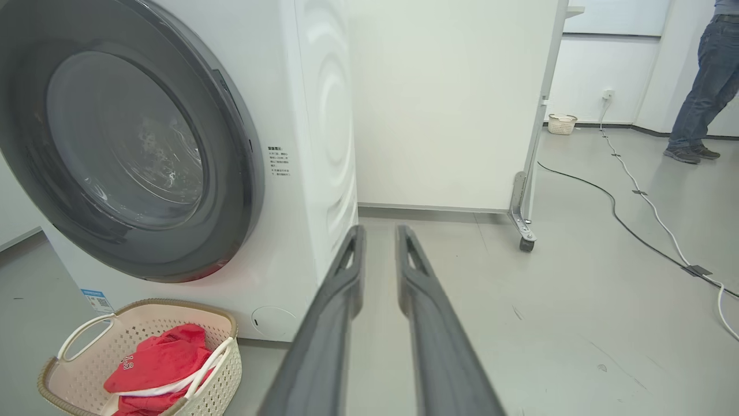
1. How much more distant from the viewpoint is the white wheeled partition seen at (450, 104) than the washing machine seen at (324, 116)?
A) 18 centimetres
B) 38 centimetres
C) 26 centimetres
B
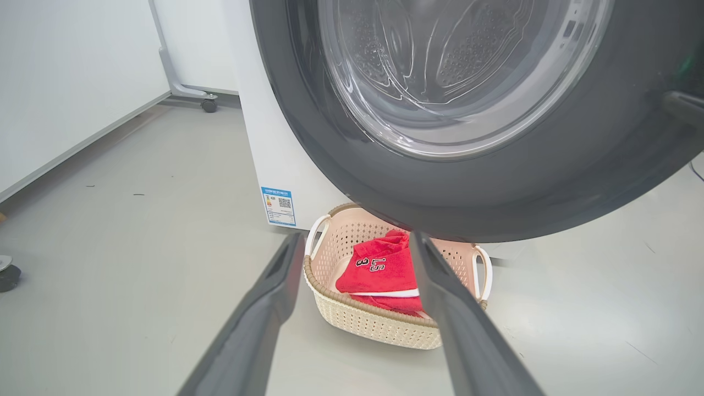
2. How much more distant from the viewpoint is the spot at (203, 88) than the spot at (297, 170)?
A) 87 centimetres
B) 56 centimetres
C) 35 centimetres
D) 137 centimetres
B
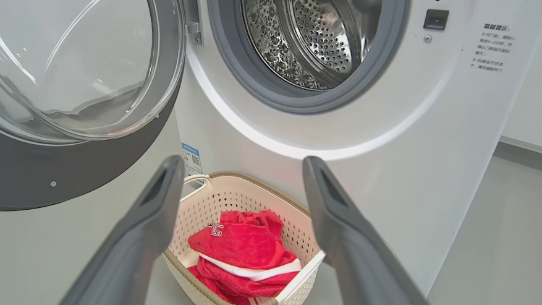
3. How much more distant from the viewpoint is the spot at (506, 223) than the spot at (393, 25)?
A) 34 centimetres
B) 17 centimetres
A
